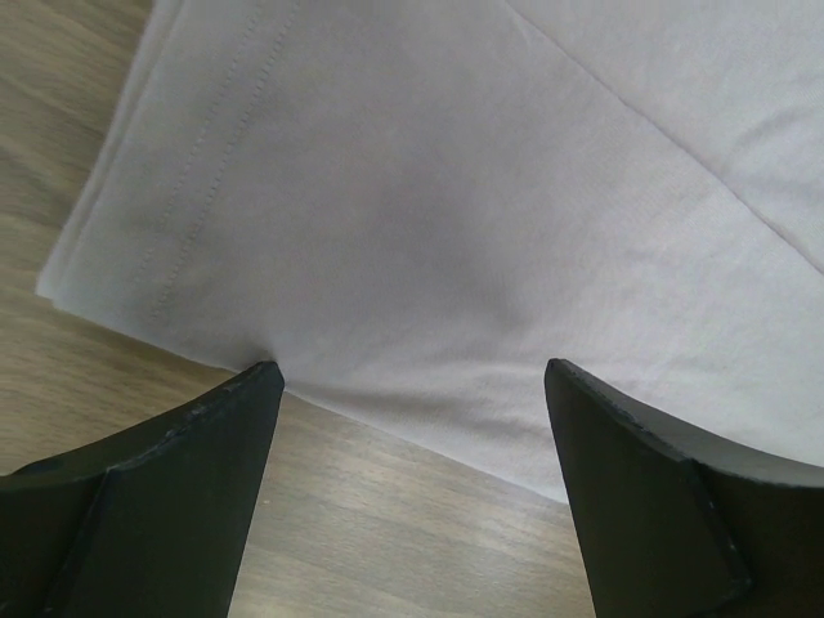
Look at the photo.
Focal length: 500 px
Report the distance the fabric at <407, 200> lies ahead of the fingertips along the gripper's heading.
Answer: about 0.040 m
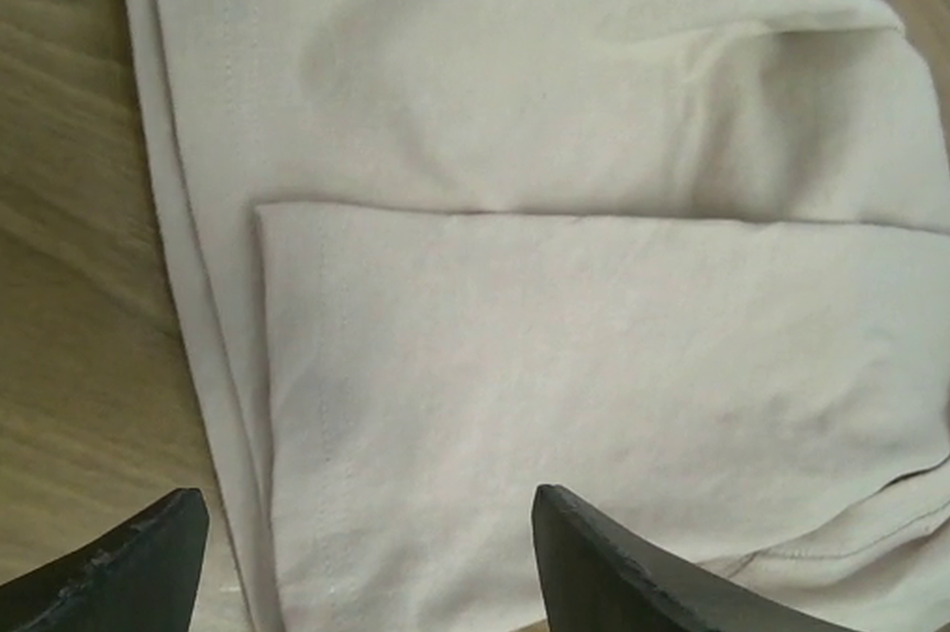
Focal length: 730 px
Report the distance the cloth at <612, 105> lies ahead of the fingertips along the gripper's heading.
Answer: about 0.134 m
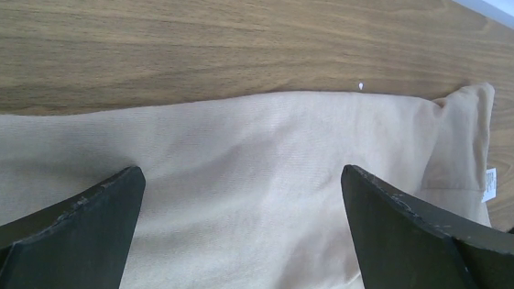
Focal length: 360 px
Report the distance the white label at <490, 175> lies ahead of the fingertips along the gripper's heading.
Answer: about 0.113 m
